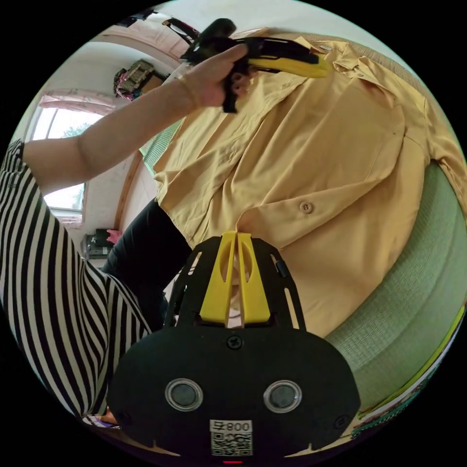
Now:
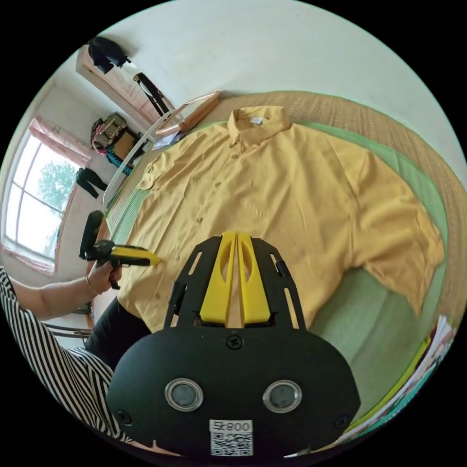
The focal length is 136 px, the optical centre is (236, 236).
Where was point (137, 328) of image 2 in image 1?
[169, 242]
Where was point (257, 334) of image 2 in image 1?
on the gripper
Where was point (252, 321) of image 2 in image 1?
on the gripper
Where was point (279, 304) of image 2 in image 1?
on the gripper
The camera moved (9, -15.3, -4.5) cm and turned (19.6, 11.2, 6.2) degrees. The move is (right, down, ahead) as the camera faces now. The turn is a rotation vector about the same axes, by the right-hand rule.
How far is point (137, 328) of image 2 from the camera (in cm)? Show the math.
In image 1: (169, 242)
Lens distortion: too large to triangulate
Depth ≈ 31.6 cm
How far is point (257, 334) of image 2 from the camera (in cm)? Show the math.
In image 1: it moves with the camera, so can't triangulate
Depth ≈ 4.7 cm
